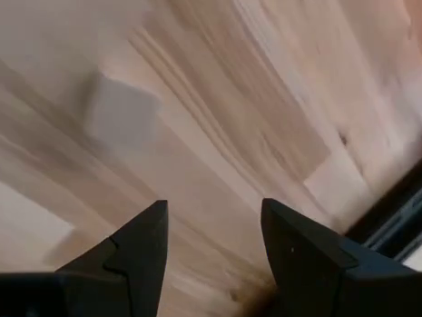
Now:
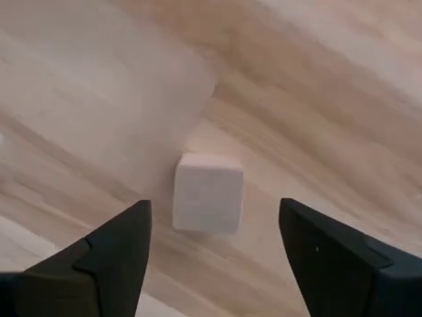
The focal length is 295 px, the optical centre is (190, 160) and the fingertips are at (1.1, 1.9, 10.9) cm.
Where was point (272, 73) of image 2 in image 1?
[196, 18]
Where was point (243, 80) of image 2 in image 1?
[170, 15]
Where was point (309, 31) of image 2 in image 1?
out of view
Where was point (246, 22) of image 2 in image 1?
out of view
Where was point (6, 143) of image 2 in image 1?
out of view
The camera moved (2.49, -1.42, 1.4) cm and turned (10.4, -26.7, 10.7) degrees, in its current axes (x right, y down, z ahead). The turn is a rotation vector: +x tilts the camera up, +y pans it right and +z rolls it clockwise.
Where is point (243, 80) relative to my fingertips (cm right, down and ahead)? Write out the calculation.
In image 1: (170, 15)
Lens distortion: small
Corrected for the turn = (170, 15) rotated by (-10.4, 26.7, -10.7) degrees = (287, 64)
Disparity in x = 287 - 243 = 44 px
Pixels from centre = 287 - 190 = 97 px
Depth = (focal length * move right - pixels from centre * move ahead) / disparity = (295 * 2.49 - 97 * 1.4) / 44 = (734.55 - 135.8) / 44 = 598.75 / 44 = 13.6 cm
Right of the camera = (x - centre x) * depth / focal length = (243 - 190) * 13.6 / 295 = 2.4 cm
Down from the camera = (y - centre y) * depth / focal length = (80 - 160) * 13.6 / 295 = -3.7 cm
From the fingertips = (right, down, depth) - fingertips = (2.4, -3.7, 13.6) - (1.1, 1.9, 10.9) = (1.3, -5.6, 2.7) cm
Would the fingertips close on that exact spot? no
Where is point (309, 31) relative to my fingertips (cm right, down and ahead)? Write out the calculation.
In image 1: out of view, so can't triangulate
Depth ~ 14.0 cm
Right of the camera = (x - centre x) * depth / focal length = (309 - 190) * 14.0 / 295 = 5.6 cm
Down from the camera = (y - centre y) * depth / focal length = (31 - 160) * 14.0 / 295 = -6.1 cm
From the fingertips = (right, down, depth) - fingertips = (5.6, -6.1, 14.0) - (1.1, 1.9, 10.9) = (4.5, -8.0, 3.1) cm
Would the fingertips close on that exact spot? no
